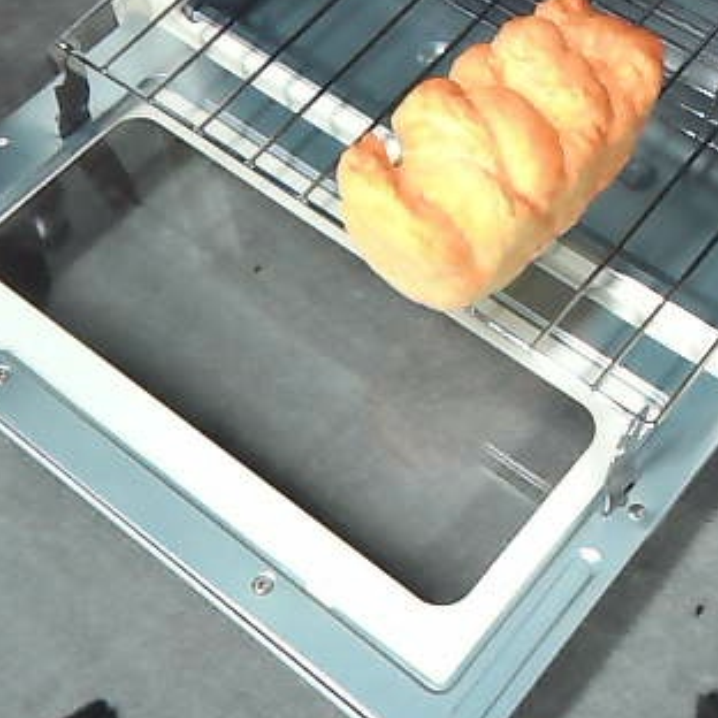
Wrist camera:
### In the real world, how long is the bread at (512,141), in cm? Just the number.
10.5

### Tell me if the bread at (512,141) is wider than 9 cm.
No

### Find the depth of the bread at (512,141). I need it in cm. Just the number.
29.3

